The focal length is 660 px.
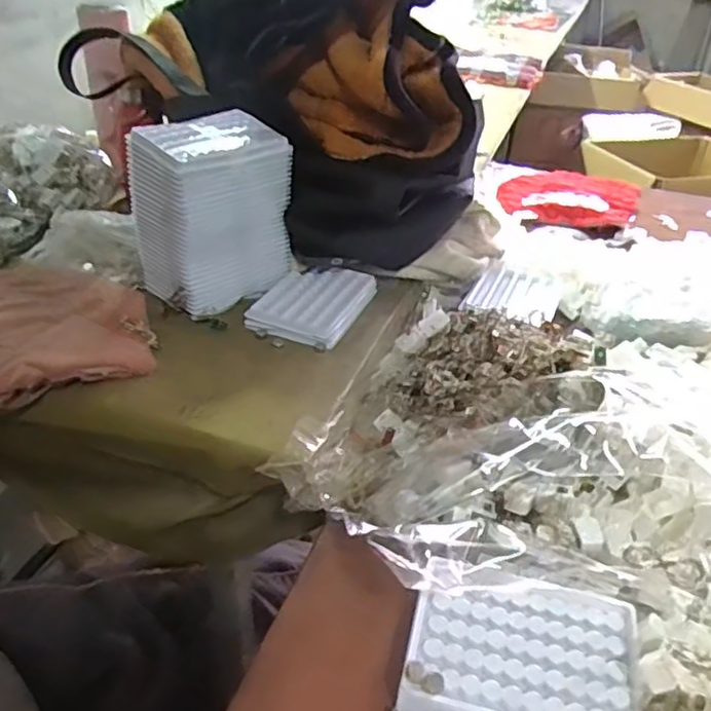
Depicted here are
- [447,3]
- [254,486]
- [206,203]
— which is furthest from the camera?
[447,3]

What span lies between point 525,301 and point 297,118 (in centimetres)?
30.9

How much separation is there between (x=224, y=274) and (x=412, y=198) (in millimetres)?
202

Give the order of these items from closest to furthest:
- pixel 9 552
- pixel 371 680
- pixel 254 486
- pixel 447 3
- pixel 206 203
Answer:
pixel 371 680 < pixel 254 486 < pixel 206 203 < pixel 9 552 < pixel 447 3

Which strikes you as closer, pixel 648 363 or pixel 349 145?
pixel 648 363

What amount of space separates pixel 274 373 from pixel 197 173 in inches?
7.37

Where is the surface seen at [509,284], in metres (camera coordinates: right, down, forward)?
(0.173, -0.081, 0.747)

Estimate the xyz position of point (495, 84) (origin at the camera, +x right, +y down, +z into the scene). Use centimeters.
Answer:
(32.7, -63.1, 154.3)

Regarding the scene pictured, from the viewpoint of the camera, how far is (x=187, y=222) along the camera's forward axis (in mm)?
582

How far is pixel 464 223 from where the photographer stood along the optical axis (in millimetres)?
757

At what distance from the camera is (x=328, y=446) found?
1.753 ft

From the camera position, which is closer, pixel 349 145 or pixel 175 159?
pixel 175 159

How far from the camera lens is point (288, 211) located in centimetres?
66.6

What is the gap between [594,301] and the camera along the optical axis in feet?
2.516

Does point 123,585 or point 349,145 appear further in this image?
point 123,585

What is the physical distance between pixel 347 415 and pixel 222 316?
0.160 m

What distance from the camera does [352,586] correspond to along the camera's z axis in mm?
442

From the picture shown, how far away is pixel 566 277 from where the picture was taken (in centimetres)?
77.9

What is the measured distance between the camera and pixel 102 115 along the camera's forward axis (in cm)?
83.5

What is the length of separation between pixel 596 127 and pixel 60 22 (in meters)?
1.810

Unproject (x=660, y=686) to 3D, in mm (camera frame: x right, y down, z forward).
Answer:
(164, 178, 355)

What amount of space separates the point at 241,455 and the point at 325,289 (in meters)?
0.239

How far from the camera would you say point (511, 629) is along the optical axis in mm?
394
